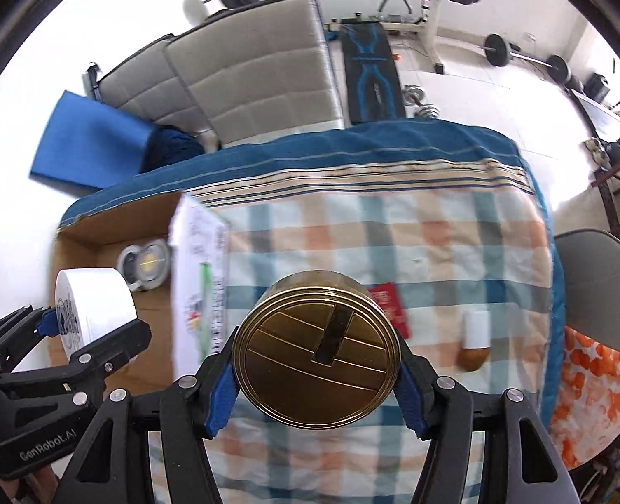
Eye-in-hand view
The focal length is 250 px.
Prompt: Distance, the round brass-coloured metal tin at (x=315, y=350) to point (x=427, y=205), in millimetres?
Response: 246 millimetres

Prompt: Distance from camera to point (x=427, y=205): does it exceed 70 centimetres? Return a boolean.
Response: false

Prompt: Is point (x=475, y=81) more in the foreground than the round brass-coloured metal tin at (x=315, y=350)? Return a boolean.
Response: false

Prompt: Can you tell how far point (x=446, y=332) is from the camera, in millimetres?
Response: 250 millimetres

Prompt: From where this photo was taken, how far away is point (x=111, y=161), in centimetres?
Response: 61 centimetres

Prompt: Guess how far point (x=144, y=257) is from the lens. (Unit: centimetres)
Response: 28 centimetres

